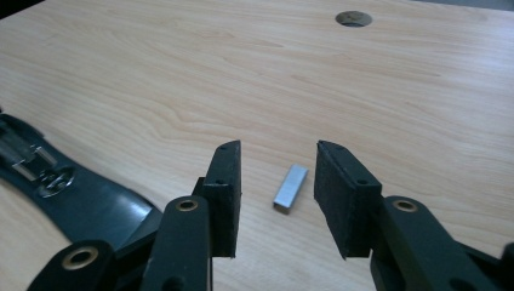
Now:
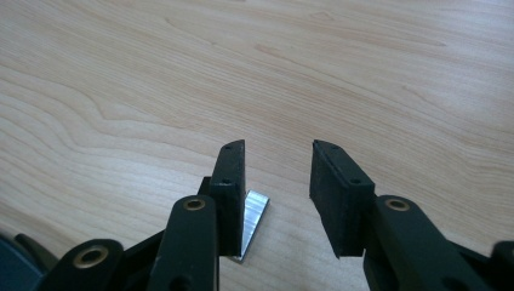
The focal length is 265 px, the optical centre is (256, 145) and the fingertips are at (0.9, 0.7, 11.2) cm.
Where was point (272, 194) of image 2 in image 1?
[308, 168]
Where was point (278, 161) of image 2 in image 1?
[311, 151]
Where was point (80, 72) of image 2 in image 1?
[163, 91]
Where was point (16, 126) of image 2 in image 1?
[119, 125]
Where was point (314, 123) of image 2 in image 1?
[339, 125]
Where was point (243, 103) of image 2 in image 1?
[284, 112]
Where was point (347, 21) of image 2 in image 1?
[361, 59]
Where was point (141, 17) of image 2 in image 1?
[205, 57]
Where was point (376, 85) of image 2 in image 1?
[385, 101]
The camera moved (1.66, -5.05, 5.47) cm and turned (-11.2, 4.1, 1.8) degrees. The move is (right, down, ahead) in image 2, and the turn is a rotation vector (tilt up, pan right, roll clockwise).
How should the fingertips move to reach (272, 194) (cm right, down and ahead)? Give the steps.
Match in image 1: (308, 168)
Lens distortion: small
Without the rotation = (308, 168) rotated by (11.2, -4.1, -1.8) degrees = (288, 115)
Disparity in y = 115 - 194 = -79 px
Pixels from centre = 115 - 145 = -30 px
Depth = (focal length * move down - pixels from centre * move ahead) / disparity = (265 * (-5.05) - (-30) * 5.47) / (-79) = (-1338.25 - (-164.1)) / (-79) = -1174.15 / (-79) = 14.9 cm
Right of the camera = (x - centre x) * depth / focal length = (272 - 256) * 14.9 / 265 = 0.9 cm
Down from the camera = (y - centre y) * depth / focal length = (194 - 145) * 14.9 / 265 = 2.8 cm
From the fingertips = (right, down, depth) - fingertips = (0.9, 2.8, 14.9) - (0.9, 0.7, 11.2) = (0.0, 2.1, 3.7) cm
Would closing now pinch that exact spot? no
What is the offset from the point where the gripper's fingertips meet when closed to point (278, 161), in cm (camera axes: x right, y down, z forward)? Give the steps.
Match in image 1: (311, 151)
Lens distortion: small
Without the rotation = (311, 151) rotated by (11.2, -4.1, -1.8) degrees = (291, 98)
Disparity in y = 98 - 161 = -63 px
Pixels from centre = 98 - 145 = -47 px
Depth = (focal length * move down - pixels from centre * move ahead) / disparity = (265 * (-5.05) - (-47) * 5.47) / (-63) = (-1338.25 - (-257.09)) / (-63) = -1081.16 / (-63) = 17.2 cm
Right of the camera = (x - centre x) * depth / focal length = (278 - 256) * 17.2 / 265 = 1.4 cm
Down from the camera = (y - centre y) * depth / focal length = (161 - 145) * 17.2 / 265 = 1.0 cm
From the fingertips = (right, down, depth) - fingertips = (1.4, 1.0, 17.2) - (0.9, 0.7, 11.2) = (0.5, 0.3, 6.0) cm
Would closing now pinch that exact spot? no
